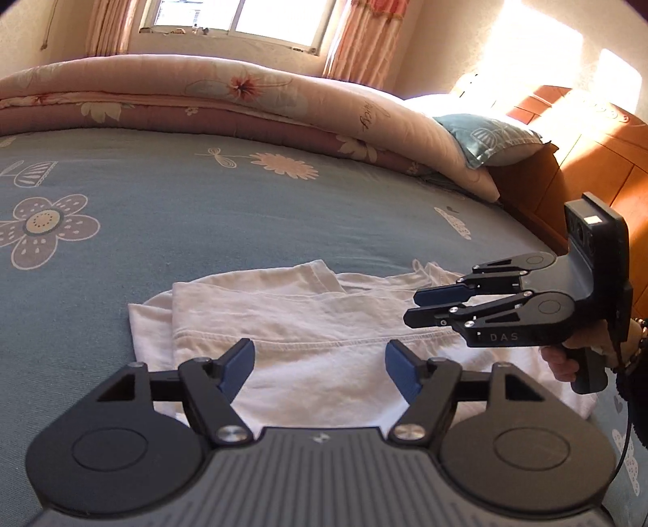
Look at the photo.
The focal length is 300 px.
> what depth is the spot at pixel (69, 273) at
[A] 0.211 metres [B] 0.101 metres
[A]
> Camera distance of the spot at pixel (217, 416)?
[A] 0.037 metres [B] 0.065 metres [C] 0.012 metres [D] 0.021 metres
[B]
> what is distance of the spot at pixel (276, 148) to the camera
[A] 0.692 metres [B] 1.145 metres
[A]
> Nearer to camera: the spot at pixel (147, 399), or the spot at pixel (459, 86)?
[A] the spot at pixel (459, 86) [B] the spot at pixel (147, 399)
[B]
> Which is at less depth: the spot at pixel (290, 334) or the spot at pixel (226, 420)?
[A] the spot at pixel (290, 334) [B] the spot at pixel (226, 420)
[B]
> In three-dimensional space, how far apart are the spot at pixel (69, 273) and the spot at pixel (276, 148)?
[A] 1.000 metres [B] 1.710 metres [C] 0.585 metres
[C]
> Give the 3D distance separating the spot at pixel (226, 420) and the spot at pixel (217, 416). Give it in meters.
0.003 metres.
